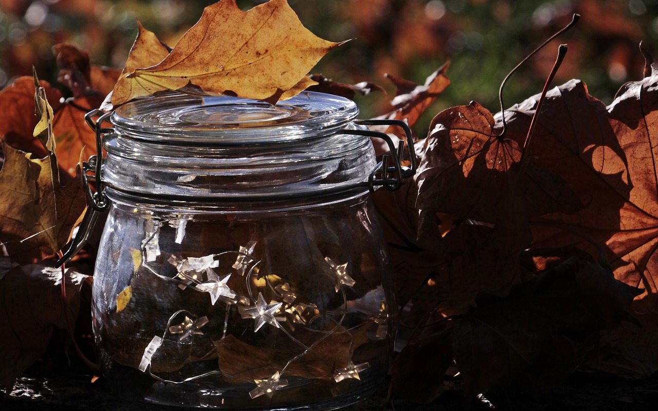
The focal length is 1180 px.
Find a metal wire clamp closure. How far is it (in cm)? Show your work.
Pixel: (102, 199)
Edge pixels: (86, 189), (413, 149)
Size in pixels = √((413 − 86)² + (189 − 149)²) = 329 px
Actual size ≈ 12.9 cm
Distance from the camera = focal length × actual size ÷ size in pixels = 1180 × 12.9 ÷ 329 = 46.3 cm
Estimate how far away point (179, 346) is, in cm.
42.9
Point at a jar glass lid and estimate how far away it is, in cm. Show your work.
Pixel: (233, 119)
Edge pixels: (110, 121), (357, 115)
Size in pixels = √((357 − 110)² + (121 − 115)²) = 247 px
Actual size ≈ 9.4 cm
Distance from the camera = focal length × actual size ÷ size in pixels = 1180 × 9.4 ÷ 247 = 44.9 cm
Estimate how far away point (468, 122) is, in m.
0.458
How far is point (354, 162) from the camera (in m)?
0.451
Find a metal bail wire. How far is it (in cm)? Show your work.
Pixel: (93, 197)
Edge pixels: (61, 265), (103, 112)
Size in pixels = √((103 − 61)² + (265 − 112)²) = 159 px
Actual size ≈ 6.2 cm
Distance from the camera = focal length × actual size ÷ size in pixels = 1180 × 6.2 ÷ 159 = 46.0 cm
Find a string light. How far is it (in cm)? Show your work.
Pixel: (249, 306)
Edge pixels: (145, 265), (380, 336)
Size in pixels = √((380 − 145)² + (336 − 265)²) = 245 px
Actual size ≈ 8.9 cm
Distance from the camera = focal length × actual size ÷ size in pixels = 1180 × 8.9 ÷ 245 = 42.9 cm
